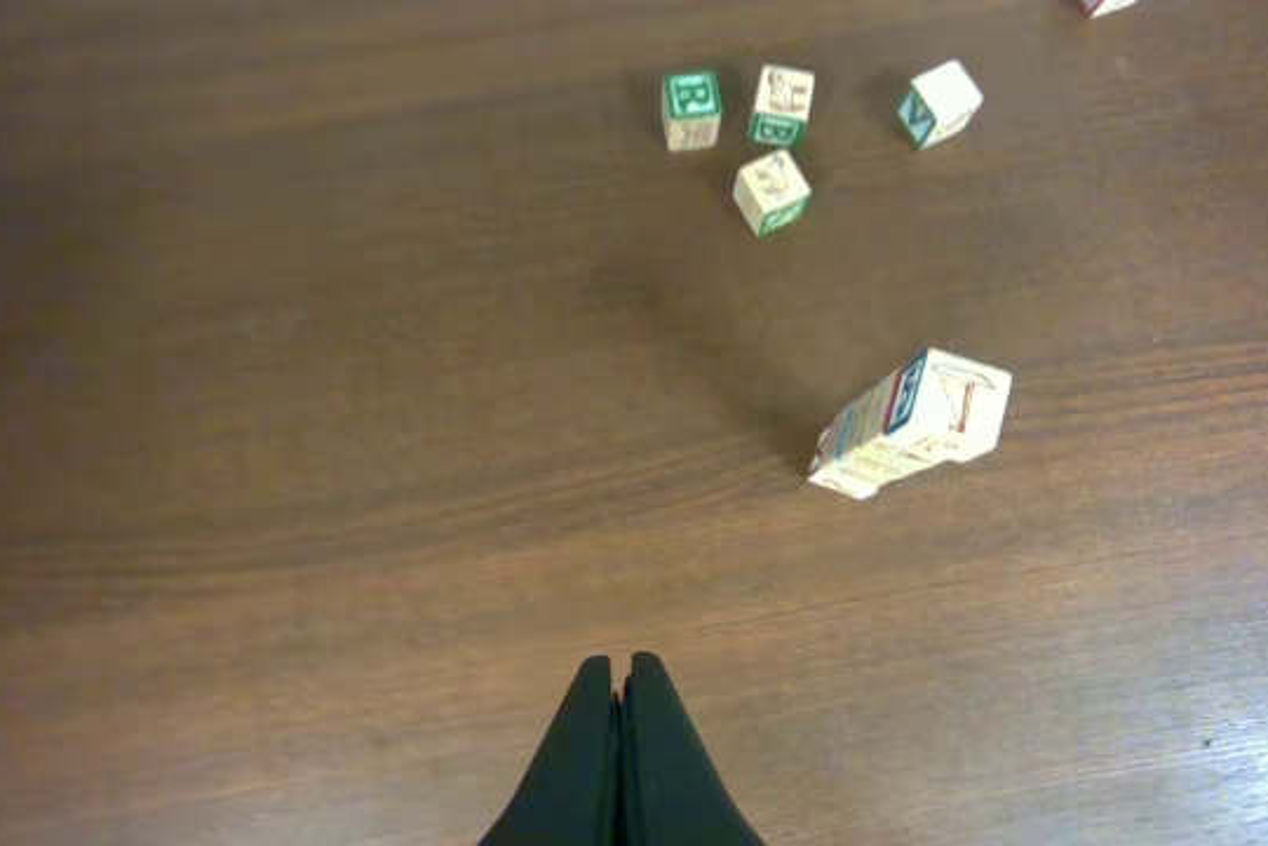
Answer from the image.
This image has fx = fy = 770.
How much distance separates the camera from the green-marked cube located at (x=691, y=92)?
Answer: About 431 mm.
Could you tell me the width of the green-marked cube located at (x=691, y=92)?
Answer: About 33 mm.
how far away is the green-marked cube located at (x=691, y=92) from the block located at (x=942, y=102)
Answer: About 142 mm.
